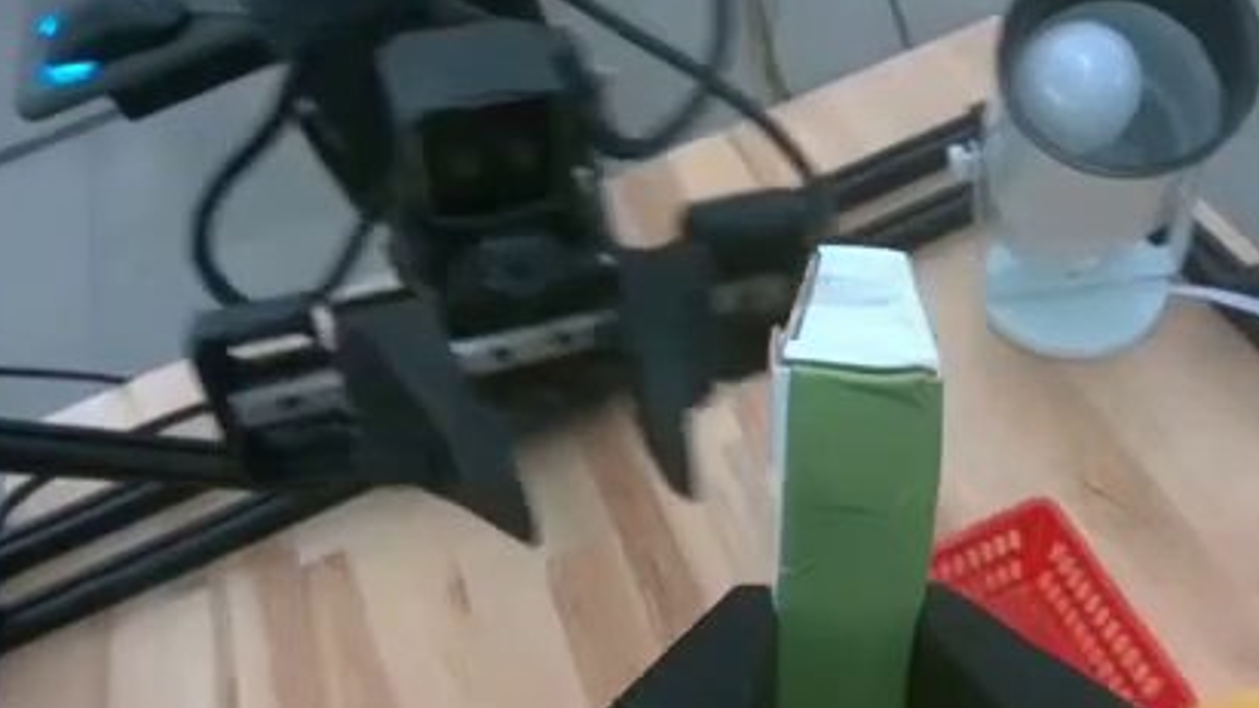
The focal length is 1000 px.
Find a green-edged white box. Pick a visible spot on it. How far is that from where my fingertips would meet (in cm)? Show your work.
Where the fingertips would meet: pixel (839, 620), depth ≈ 10.9 cm
Green-edged white box: pixel (853, 350), depth ≈ 9.5 cm
Ahead = object depth − fingertip depth = 9.5 − 10.9 = -1.4 cm
Right of the fingertips ≈ 0.0 cm
Down from the fingertips ≈ -2.8 cm
Straight-line distance = √(ahead² + right² + down²) = √((-1.4)² + 0.0² + (-2.8)²) = 3.1 cm
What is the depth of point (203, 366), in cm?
26.6
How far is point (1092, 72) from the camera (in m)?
0.43
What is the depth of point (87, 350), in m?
1.95
